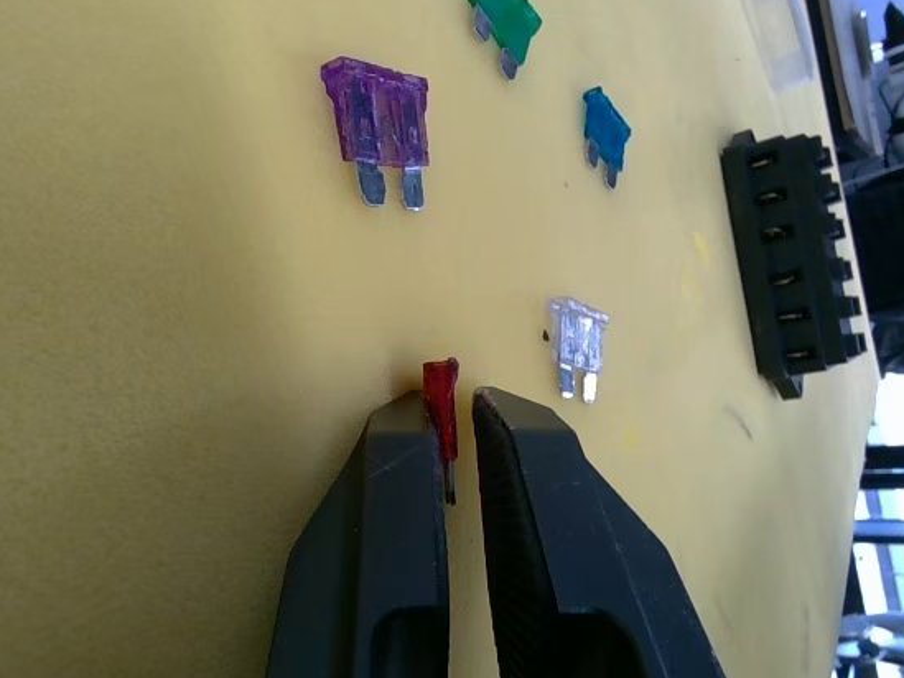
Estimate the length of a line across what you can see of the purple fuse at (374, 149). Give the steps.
Actual span ~ 2.0 cm
Endpoints: (374, 65), (374, 204)
Span in pixels = 204 - 65 = 139 px
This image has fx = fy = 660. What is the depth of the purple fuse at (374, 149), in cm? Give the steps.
Depth = focal length * actual span / span in pixels = 660 * 2.0 / 139 = 9.5 cm
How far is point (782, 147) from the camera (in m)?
0.25
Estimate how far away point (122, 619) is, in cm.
6.3
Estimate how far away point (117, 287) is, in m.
0.07
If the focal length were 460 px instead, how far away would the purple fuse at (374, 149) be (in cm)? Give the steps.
Depth = focal length * actual span / span in pixels = 460 * 2.0 / 139 = 6.6 cm
